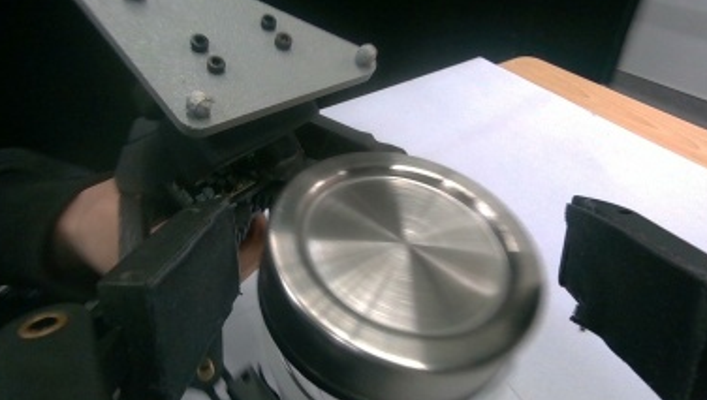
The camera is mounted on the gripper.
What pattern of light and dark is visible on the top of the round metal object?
The brushed metal shows light and dark wedges radiating from its centre.
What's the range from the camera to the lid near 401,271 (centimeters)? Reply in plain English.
In this image, the depth of the lid near 401,271 is roughly 8.7 cm.
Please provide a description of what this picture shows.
A container with a round, shiny metal lid is positioned between two black gripper jaws above a white surface, with a grey metal plate and part of a person's arm visible on the left.
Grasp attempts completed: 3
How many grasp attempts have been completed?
A total of 3 grasp attempts have been completed.
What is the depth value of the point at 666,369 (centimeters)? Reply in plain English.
In this image, the depth of the point at 666,369 is roughly 6.9 cm.
